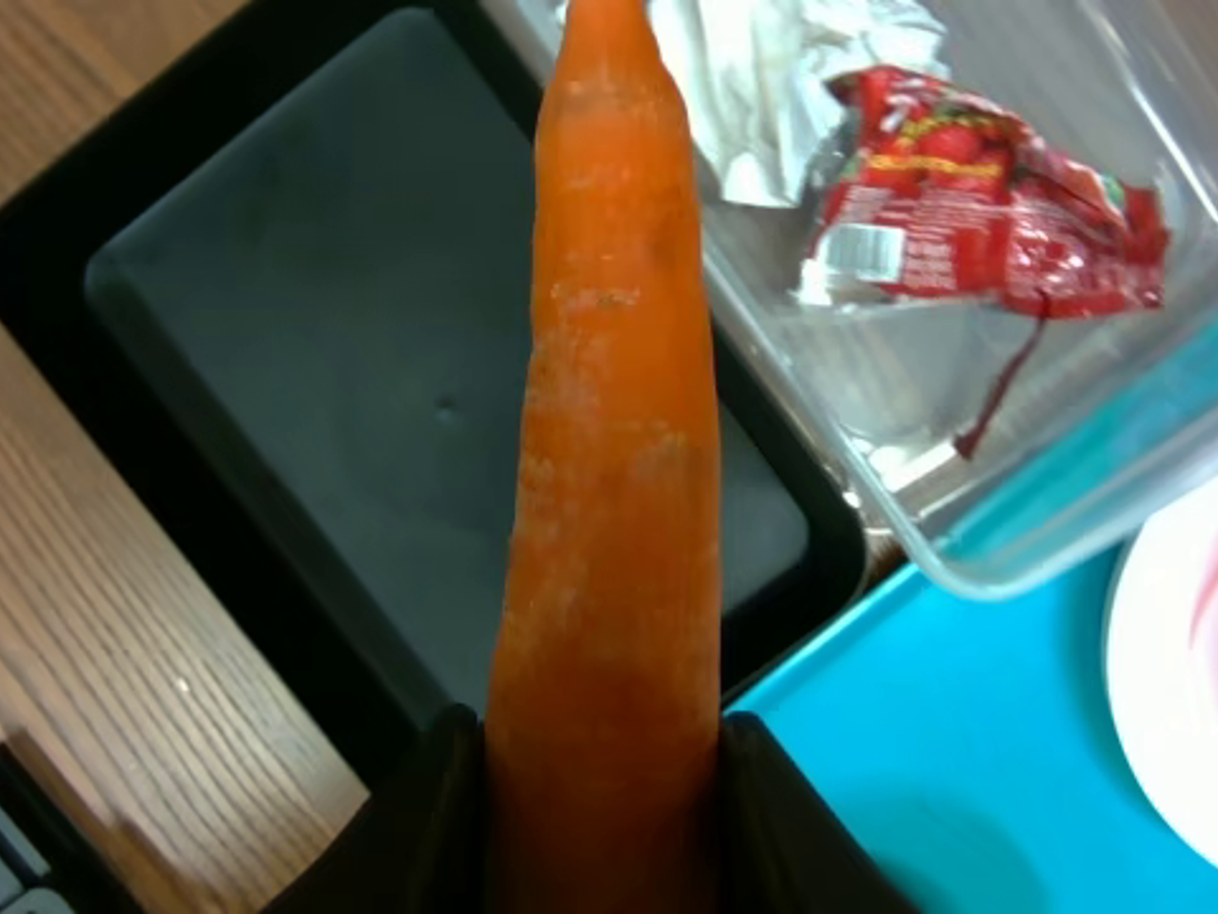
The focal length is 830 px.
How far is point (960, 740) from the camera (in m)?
0.309
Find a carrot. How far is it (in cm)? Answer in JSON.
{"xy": [605, 684], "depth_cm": 8.2}
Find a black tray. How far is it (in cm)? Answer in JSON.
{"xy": [135, 369], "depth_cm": 30.7}
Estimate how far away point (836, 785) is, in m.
0.313
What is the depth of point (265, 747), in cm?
32.1
